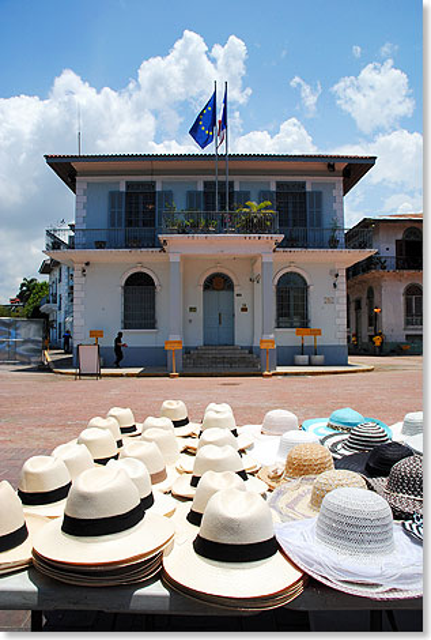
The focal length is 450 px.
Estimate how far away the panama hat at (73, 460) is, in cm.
226.2
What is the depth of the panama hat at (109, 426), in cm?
308.4
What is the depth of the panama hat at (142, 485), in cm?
195.0
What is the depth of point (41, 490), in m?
2.020
